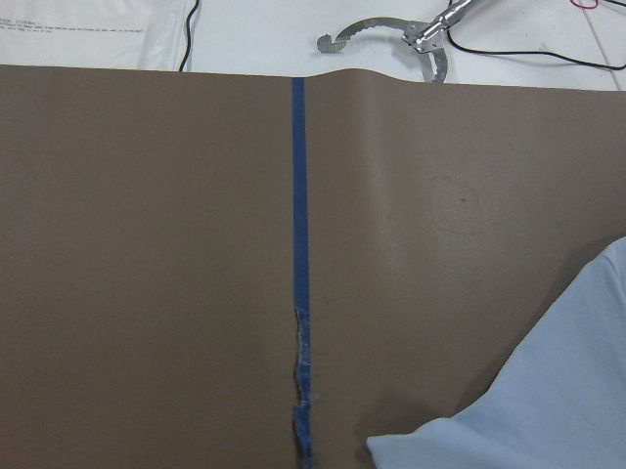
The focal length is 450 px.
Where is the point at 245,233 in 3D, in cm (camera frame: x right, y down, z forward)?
(-4.6, -0.3, 30.8)

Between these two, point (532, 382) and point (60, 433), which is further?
point (532, 382)

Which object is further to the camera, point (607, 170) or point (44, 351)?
point (607, 170)

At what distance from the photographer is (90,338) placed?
268 mm

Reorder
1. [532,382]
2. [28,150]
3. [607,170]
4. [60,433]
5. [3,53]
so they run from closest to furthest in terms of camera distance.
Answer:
[60,433] < [532,382] < [28,150] < [607,170] < [3,53]

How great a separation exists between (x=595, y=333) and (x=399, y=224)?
0.476ft

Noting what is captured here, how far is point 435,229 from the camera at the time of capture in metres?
0.323

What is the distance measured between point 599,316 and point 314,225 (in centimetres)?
19.9

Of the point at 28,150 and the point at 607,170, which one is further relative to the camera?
the point at 607,170

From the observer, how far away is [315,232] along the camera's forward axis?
0.313 meters

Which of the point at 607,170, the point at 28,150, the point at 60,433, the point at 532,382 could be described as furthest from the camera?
the point at 607,170

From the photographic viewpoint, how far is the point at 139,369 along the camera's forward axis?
262 mm

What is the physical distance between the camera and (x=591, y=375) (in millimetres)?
285

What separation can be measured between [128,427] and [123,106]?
231 millimetres

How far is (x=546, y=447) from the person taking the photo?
26.2cm

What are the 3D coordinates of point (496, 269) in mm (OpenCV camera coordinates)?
(126, 22, 313)

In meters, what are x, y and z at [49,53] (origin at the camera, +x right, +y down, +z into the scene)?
(-0.274, -0.191, 0.470)

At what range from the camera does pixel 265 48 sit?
537 mm

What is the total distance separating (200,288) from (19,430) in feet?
0.396

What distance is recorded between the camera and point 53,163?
31.9 centimetres

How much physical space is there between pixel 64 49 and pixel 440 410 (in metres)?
0.495

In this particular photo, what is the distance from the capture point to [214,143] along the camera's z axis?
33.9 centimetres

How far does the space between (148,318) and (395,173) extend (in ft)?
0.655
